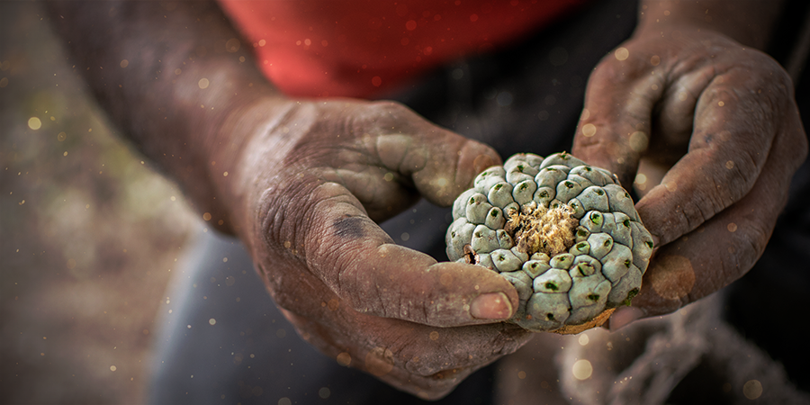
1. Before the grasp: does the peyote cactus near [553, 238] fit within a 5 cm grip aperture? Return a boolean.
false
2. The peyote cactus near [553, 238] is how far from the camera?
20.3 cm
